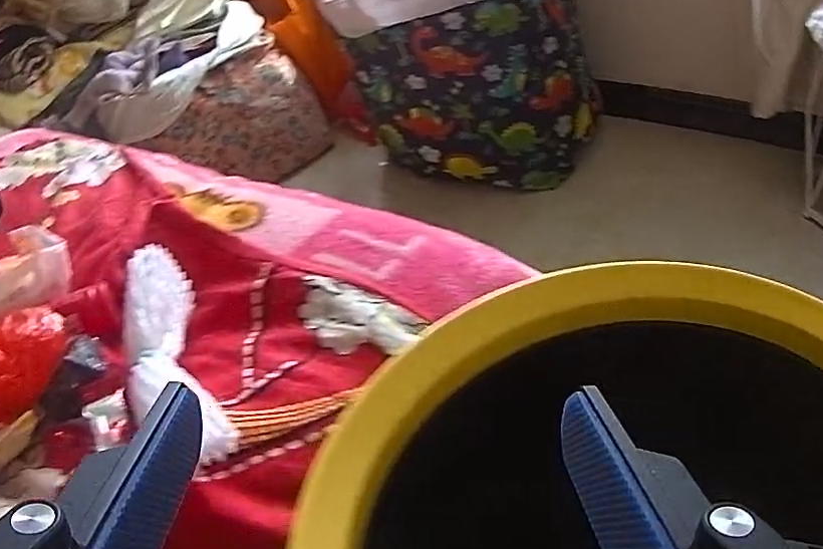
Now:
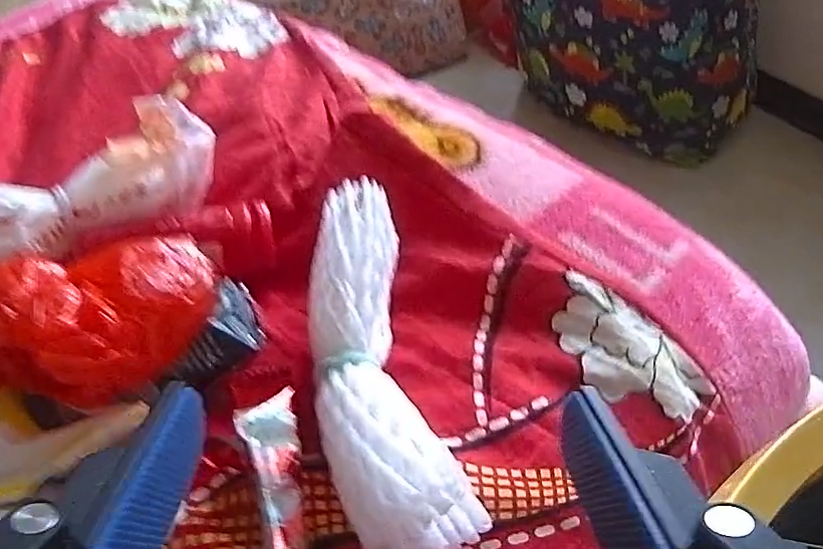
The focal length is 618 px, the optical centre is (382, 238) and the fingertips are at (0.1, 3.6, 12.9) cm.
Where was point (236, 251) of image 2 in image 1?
[88, 317]
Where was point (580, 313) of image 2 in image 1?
[316, 301]
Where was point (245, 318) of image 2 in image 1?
[93, 354]
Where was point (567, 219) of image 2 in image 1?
[321, 243]
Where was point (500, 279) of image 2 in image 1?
[261, 293]
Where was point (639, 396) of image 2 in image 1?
[365, 345]
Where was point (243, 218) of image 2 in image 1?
[88, 294]
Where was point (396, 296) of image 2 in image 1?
[196, 322]
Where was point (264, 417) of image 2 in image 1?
[99, 405]
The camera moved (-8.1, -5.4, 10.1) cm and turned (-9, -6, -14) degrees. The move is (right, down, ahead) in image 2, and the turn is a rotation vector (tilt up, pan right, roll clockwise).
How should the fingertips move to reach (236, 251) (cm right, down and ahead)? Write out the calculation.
Same point in image 1: (88, 317)
Lens distortion: noticeable, but triangulation still works here
Without the rotation = (88, 317) rotated by (9, 6, 14) degrees = (165, 156)
Parallax in y = 156 - 251 = -95 px
Pixels from centre = 156 - 238 = -82 px
Depth = (focal length * move down - pixels from centre * move ahead) / parallax = (618 * (-5.4) - (-82) * 10.1) / (-95) = (-3337.2 - (-828.2)) / (-95) = -2509 / (-95) = 26.4 cm
Right of the camera ~ -6.4 cm
Down from the camera ~ 0.5 cm
From the fingertips = (right, down, depth) - fingertips = (-6.4, 0.5, 26.4) - (0.1, 3.6, 12.9) = (-6.5, -3.1, 13.5) cm
Between the fingers? no
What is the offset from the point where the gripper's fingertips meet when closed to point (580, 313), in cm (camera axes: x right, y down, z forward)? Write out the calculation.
Same point in image 1: (316, 301)
Lens distortion: small
Without the rotation = (316, 301) rotated by (9, 6, 14) degrees = (379, 195)
Parallax in x = 379 - 580 = -201 px
Pixels from centre = 379 - 382 = -3 px
Depth = (focal length * move right - pixels from centre * move ahead) / parallax = (618 * (-8.1) - (-3) * 10.1) / (-201) = (-5005.8 - (-30.3)) / (-201) = -4975.5 / (-201) = 24.8 cm
Right of the camera ~ 8.3 cm
Down from the camera ~ 3.1 cm
From the fingertips = (right, down, depth) - fingertips = (8.3, 3.1, 24.8) - (0.1, 3.6, 12.9) = (8.2, -0.5, 11.9) cm
Between the fingers? no
